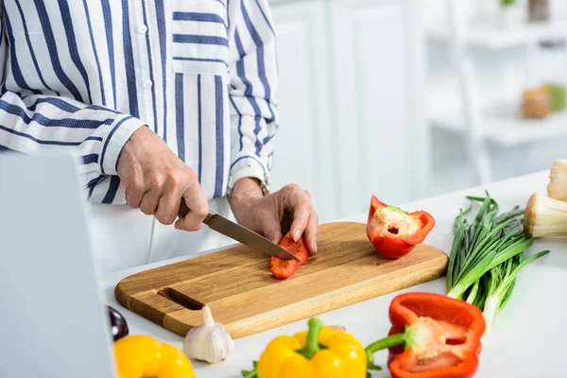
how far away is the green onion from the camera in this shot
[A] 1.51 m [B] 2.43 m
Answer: A
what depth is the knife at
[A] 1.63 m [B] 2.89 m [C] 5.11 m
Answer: A
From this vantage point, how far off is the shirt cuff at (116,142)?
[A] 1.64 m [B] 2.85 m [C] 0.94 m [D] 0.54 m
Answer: A
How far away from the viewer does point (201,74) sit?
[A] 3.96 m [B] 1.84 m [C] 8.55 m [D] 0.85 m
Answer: B
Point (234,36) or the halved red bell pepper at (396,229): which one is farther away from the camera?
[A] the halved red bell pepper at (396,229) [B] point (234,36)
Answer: B
